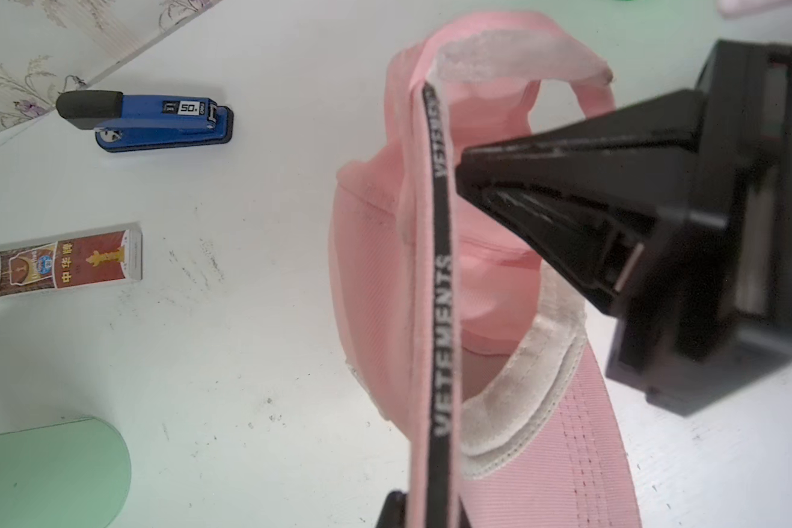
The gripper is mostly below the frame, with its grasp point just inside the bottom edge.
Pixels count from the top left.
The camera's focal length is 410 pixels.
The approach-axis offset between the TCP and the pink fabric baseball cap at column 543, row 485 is 5 centimetres.
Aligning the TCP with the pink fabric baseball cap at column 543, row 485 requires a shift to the right.
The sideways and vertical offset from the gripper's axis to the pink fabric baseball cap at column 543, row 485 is 5 centimetres right and 5 centimetres down.
